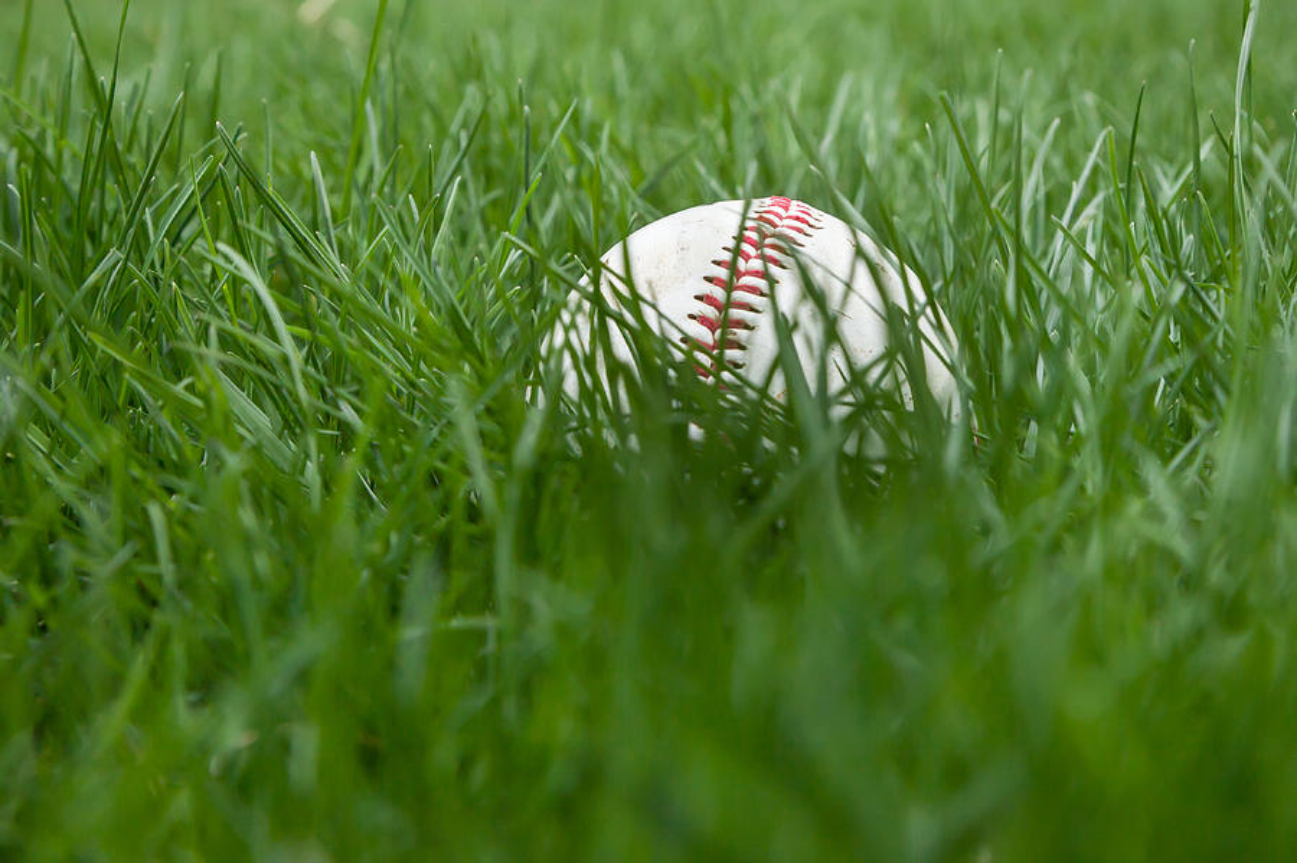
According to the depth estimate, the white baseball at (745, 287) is 315 mm from the camera.
